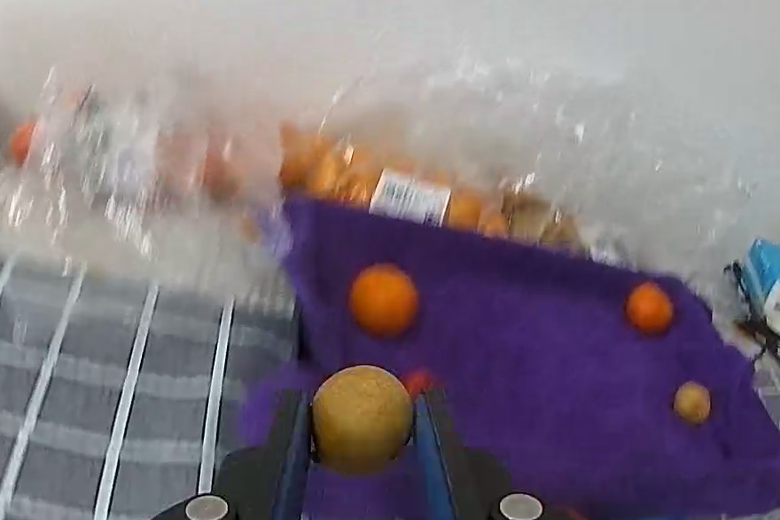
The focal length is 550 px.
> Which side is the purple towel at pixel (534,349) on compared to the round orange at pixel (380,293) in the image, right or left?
right
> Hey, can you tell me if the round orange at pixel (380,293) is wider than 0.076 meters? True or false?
False
